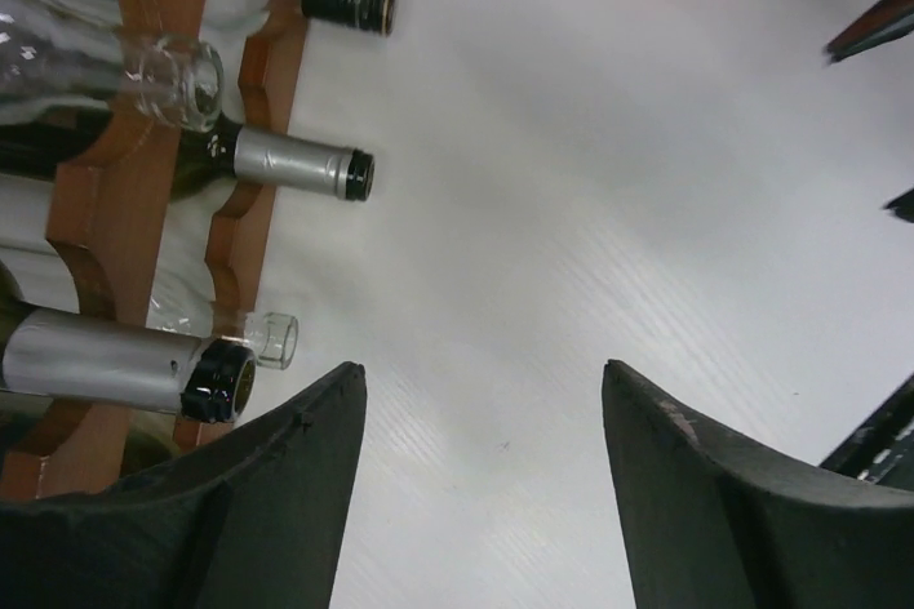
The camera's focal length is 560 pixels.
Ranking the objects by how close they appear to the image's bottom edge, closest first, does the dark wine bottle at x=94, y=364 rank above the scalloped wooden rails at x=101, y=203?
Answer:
yes
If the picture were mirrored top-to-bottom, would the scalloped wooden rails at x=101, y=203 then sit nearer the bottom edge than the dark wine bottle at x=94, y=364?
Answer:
yes
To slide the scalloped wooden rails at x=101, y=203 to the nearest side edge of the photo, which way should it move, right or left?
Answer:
left
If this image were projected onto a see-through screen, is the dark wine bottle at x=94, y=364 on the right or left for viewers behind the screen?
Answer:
right
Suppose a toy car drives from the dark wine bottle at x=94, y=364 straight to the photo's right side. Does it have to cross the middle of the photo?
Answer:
yes
